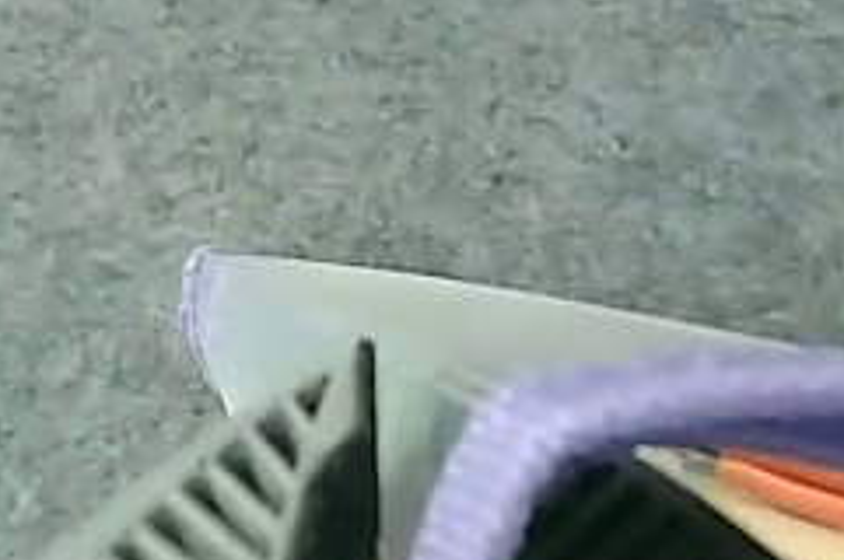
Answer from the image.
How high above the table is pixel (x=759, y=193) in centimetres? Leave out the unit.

0.0

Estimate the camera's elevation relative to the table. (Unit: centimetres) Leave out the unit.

29.2

